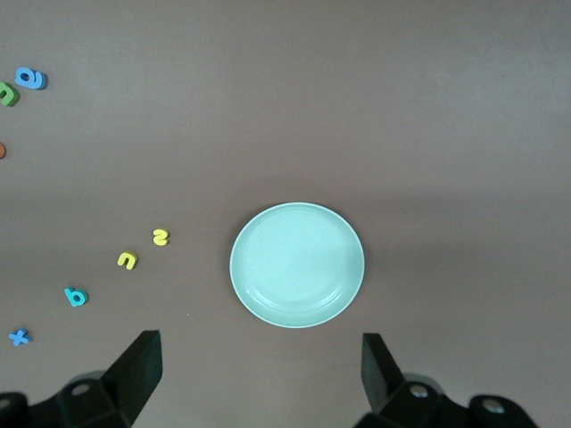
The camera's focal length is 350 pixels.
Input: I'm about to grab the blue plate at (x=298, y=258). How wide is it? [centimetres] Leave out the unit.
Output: 19.7
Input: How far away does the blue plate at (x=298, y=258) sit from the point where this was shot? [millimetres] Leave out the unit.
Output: 525
